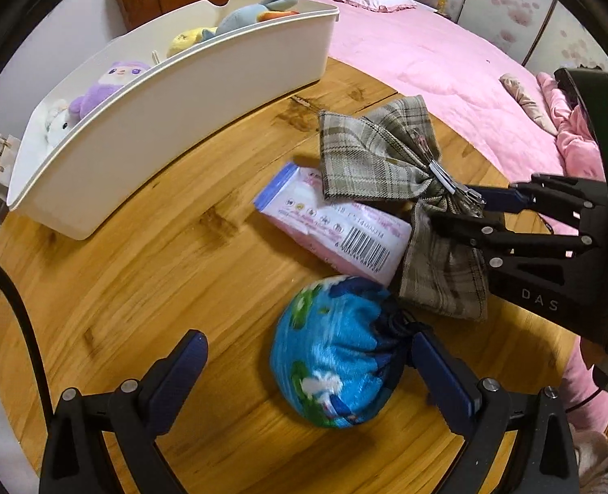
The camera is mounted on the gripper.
Depth reading at the blue drawstring pouch at pixel column 339, row 356? (in m) Use a full sentence.
Answer: From the look of it, the blue drawstring pouch at pixel column 339, row 356 is 0.097 meters from the camera.
Now find how far the white bin at pixel column 164, row 107 is from the bow at pixel column 379, row 164. (in m) Use a full sentence.
Answer: The distance from the bow at pixel column 379, row 164 to the white bin at pixel column 164, row 107 is 0.146 meters.
What's the distance to the white bin at pixel column 164, row 107 from the camera position? (in m) Use a full sentence.
Answer: The white bin at pixel column 164, row 107 is at a depth of 0.130 meters.
What's the distance to the surface at column 239, row 436 from the camera position? (in m) Use a full sentence.
Answer: From the look of it, the surface at column 239, row 436 is 0.111 meters from the camera.
Estimate the true distance between the pink packet at pixel column 339, row 229 and the surface at column 257, row 407. (in m) Use a full sentence.
Answer: The distance separating the pink packet at pixel column 339, row 229 and the surface at column 257, row 407 is roughly 0.110 meters.
What is the distance between the blue drawstring pouch at pixel column 339, row 356 and the surface at column 234, row 127, measured point to point? (in m) Use a full sentence.
Answer: A string stretched from the blue drawstring pouch at pixel column 339, row 356 to the surface at column 234, row 127 would measure 0.193 meters.
